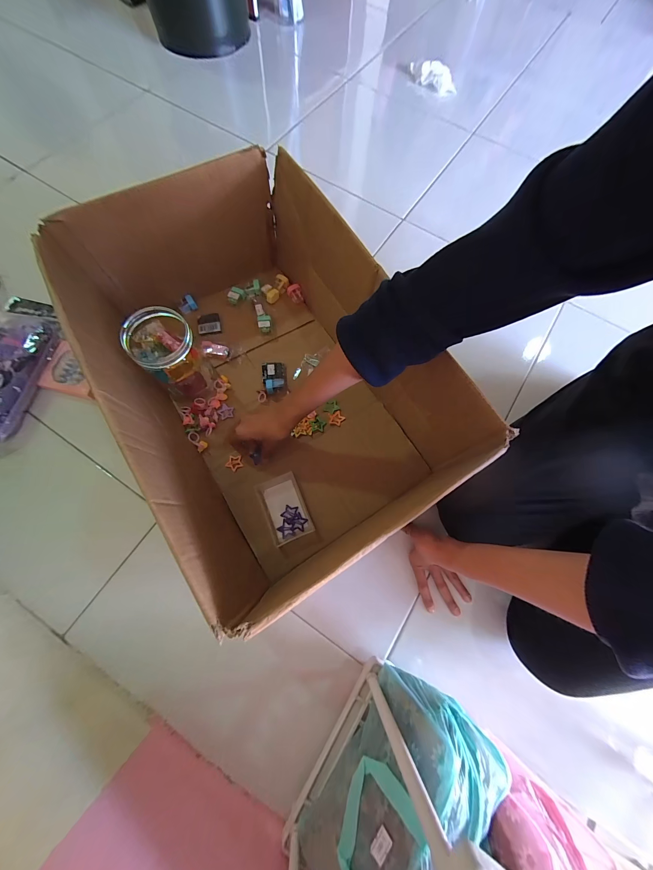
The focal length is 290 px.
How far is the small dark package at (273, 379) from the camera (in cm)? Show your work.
Edge pixels: (274, 362), (274, 395)
Real size ~ 5.9 cm
Size in pixels = 395 - 362 = 33 px
Distance = focal length * real size / size in pixels = 290 * 5.9 / 33 = 51.8 cm
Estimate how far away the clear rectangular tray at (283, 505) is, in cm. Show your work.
Edge pixels: (273, 479), (297, 539)
Real size ~ 10.1 cm
Size in pixels = sqrt((297 - 273)**2 + (539 - 479)**2) = 65 px
Distance = focal length * real size / size in pixels = 290 * 10.1 / 65 = 45.1 cm
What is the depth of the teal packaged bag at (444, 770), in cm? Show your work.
Edge pixels: (409, 673), (301, 869)
Real size ~ 22.0 cm
Size in pixels = sqrt((409 - 301)**2 + (869 - 673)**2) = 224 px
Distance = focal length * real size / size in pixels = 290 * 22.0 / 224 = 28.5 cm
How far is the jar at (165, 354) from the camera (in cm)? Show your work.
Edge pixels: (146, 307), (185, 403)
Real size ~ 16.3 cm
Size in pixels = sqrt((185 - 146)**2 + (403 - 307)**2) = 104 px
Distance = focal length * real size / size in pixels = 290 * 16.3 / 104 = 45.5 cm
